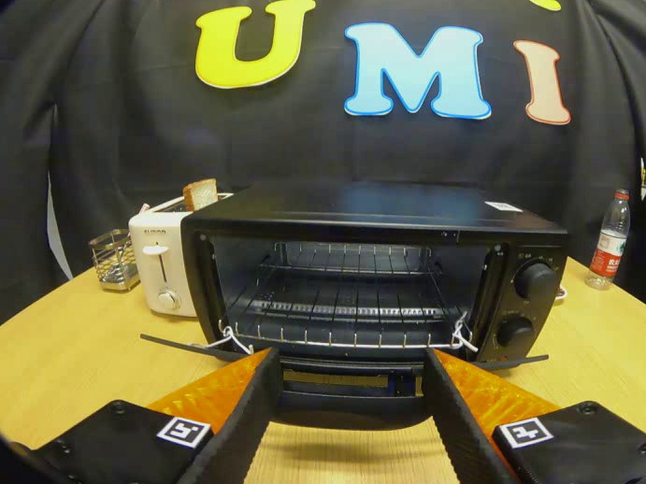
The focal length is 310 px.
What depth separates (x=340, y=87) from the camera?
0.610 metres

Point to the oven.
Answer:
[370, 282]

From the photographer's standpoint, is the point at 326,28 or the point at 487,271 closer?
the point at 487,271

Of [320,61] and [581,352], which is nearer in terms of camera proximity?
[581,352]

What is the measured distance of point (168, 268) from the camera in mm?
353

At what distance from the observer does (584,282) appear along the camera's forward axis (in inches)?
16.88

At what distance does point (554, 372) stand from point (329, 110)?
683mm

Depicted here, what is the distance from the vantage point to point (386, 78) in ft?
1.962

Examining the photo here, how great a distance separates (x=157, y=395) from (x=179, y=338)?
0.108 metres

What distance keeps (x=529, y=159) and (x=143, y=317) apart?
89.3 cm

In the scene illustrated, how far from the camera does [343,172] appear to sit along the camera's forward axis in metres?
0.661

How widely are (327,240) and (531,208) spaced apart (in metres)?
0.696

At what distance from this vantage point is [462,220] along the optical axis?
217 millimetres

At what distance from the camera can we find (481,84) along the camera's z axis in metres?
0.579

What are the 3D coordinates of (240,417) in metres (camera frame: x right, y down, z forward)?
(-0.030, 0.068, 0.086)

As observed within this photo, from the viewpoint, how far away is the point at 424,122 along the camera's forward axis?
61.8cm

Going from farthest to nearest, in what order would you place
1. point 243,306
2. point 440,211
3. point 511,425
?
1. point 243,306
2. point 440,211
3. point 511,425

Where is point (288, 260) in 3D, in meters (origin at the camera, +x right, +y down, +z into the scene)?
(-0.053, 0.031, 0.459)
